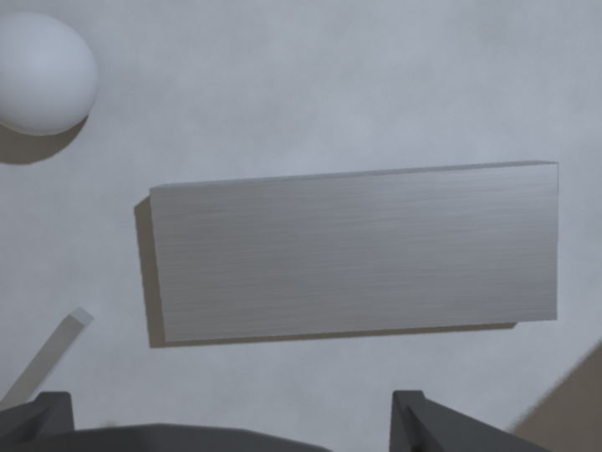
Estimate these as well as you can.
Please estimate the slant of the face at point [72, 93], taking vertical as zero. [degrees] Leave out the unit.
27
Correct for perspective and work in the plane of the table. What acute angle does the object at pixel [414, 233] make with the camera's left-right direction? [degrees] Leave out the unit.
4
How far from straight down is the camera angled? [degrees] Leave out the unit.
9
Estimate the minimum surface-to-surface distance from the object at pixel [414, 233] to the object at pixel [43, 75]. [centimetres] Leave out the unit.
5.3
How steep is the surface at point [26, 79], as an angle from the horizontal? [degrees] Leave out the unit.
23
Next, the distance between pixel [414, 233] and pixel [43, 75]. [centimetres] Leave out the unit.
20.9
